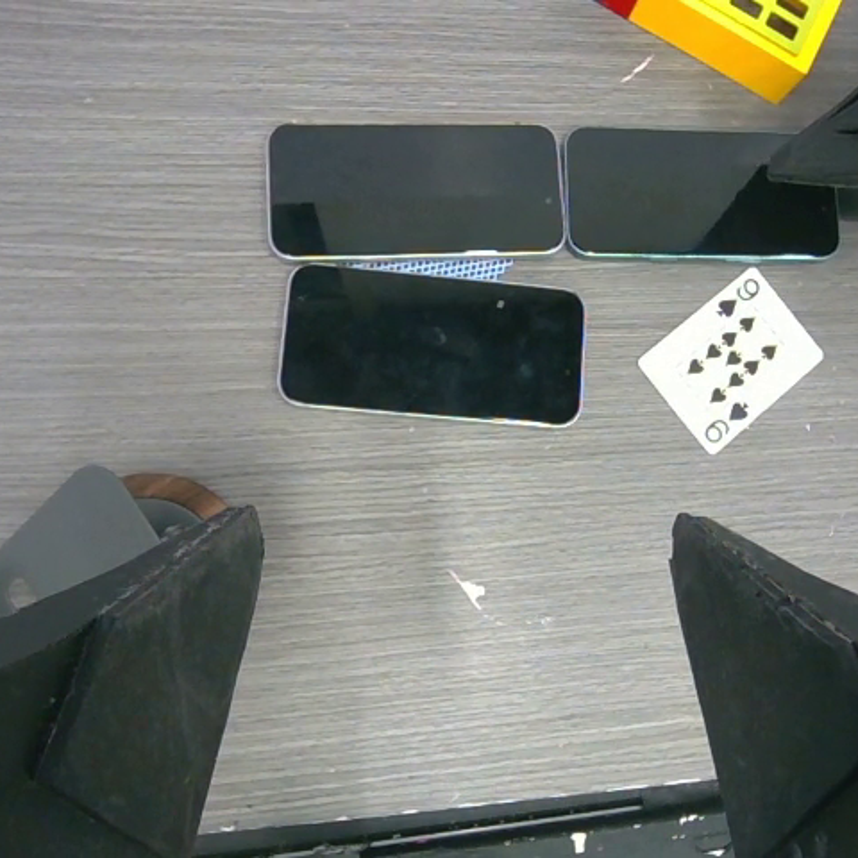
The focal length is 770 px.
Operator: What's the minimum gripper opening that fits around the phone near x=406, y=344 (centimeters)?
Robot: Just about 7 cm.
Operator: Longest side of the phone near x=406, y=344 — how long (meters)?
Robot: Best guess, 0.15 m.
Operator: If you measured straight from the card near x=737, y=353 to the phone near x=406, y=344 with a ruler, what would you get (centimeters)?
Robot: Around 17 cm.
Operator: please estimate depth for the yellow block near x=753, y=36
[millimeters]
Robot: That's 397 mm.
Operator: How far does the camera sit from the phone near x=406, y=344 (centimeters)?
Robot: 38 cm.
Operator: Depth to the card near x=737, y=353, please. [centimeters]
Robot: It's about 41 cm away.
